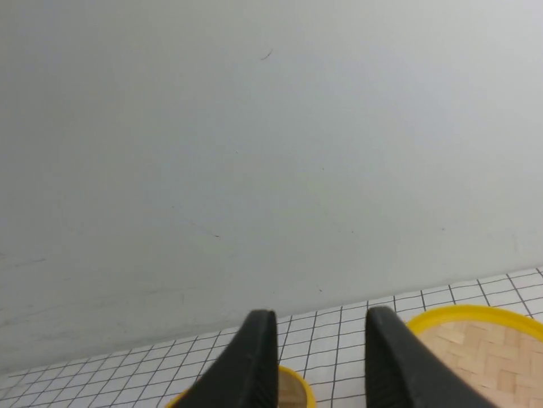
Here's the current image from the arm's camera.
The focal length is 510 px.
<question>How far away does pixel <508, 374> sit from the point where this was shot (cm)? Tell me briefly.</question>
<answer>Pixel <508, 374> appears at a camera distance of 58.9 centimetres.</answer>
<question>Which is closer to the camera if you compare pixel <117, 271> and pixel <227, 132>? Tell me briefly.</question>
<answer>Of pixel <117, 271> and pixel <227, 132>, the shallower in depth is pixel <227, 132>.</answer>
<question>How far from the camera would you say pixel <415, 369> is (cm)? Tell me briefly.</question>
<answer>The distance from the camera to pixel <415, 369> is 8.5 centimetres.</answer>
<question>Of pixel <301, 217> and pixel <12, 378>, which sits deeper in the scene? Tell me briefly.</question>
<answer>Ranking pixel <301, 217> and pixel <12, 378> by depth, the farther comes out as pixel <12, 378>.</answer>
<question>Q: distance between pixel <415, 369> and pixel <227, 132> (cm)? Tell me briefly.</question>
<answer>The estimated distance from pixel <227, 132> to pixel <415, 369> is 80.4 centimetres.</answer>
<question>Any idea how far pixel <117, 271> is from pixel <210, 303> (cm)? Tell me briefly.</question>
<answer>Pixel <210, 303> lies at a distance from pixel <117, 271> of about 19.1 centimetres.</answer>
<question>In this picture, how far from the camera is pixel <210, 303> (cm)? Tell me briefly.</question>
<answer>Pixel <210, 303> sits 99.2 centimetres from the camera.</answer>
